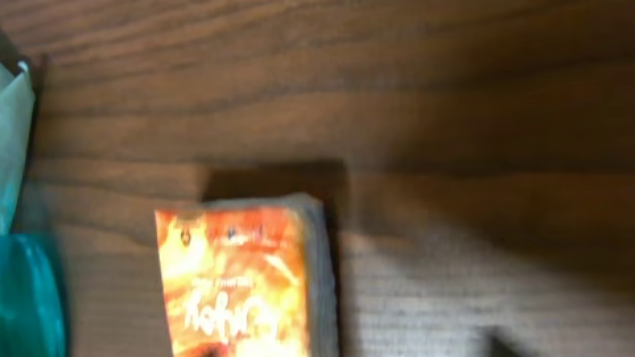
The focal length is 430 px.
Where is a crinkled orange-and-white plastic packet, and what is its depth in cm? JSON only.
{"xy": [247, 278], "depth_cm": 12.3}
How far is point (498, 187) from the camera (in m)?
0.122
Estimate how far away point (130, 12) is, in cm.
16.3
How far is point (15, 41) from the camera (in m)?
0.187
